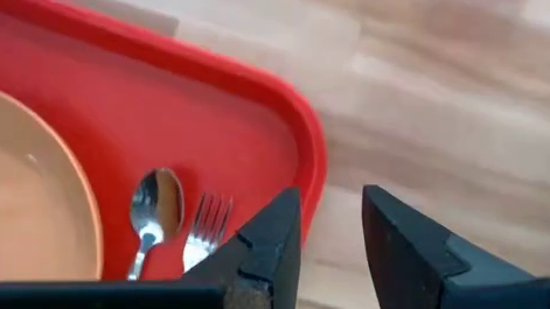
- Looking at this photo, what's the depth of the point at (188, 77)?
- about 0.300 m
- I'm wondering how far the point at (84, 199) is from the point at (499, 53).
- about 0.342 m
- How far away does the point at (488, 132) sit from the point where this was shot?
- about 0.280 m
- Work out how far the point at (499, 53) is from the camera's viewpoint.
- about 0.277 m
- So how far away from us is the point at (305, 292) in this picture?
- about 0.298 m
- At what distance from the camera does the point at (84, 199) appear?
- about 0.307 m
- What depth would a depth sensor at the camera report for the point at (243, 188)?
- about 0.300 m
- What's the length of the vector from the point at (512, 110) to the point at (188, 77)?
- about 0.252 m
